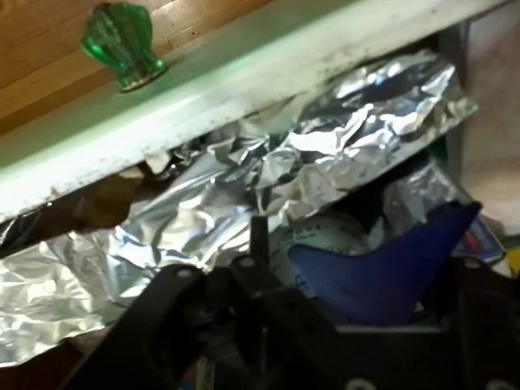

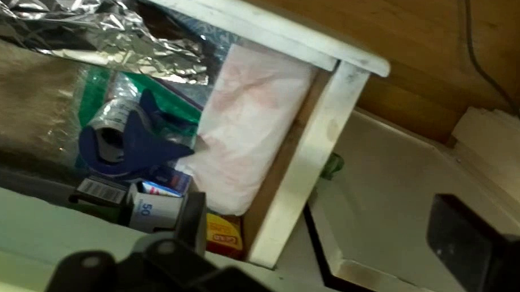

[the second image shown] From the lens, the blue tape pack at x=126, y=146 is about thirty-three centimetres away.
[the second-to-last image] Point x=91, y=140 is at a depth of fourteen centimetres.
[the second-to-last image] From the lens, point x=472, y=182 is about twenty-three centimetres away.
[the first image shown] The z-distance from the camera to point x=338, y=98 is fifteen centimetres.
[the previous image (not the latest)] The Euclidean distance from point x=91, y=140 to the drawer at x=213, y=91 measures five centimetres.
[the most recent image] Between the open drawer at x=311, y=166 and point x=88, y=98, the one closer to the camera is the open drawer at x=311, y=166.
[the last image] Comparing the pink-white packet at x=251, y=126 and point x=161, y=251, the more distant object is the pink-white packet at x=251, y=126.
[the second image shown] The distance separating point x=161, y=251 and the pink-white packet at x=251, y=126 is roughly twenty-four centimetres.
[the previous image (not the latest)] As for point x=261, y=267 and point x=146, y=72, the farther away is point x=146, y=72.
